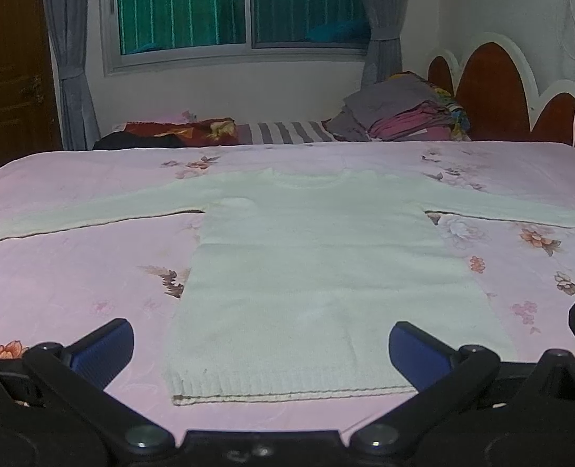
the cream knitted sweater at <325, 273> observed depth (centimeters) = 47.1
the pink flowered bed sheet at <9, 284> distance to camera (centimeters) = 41.7
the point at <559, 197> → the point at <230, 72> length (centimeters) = 190.0
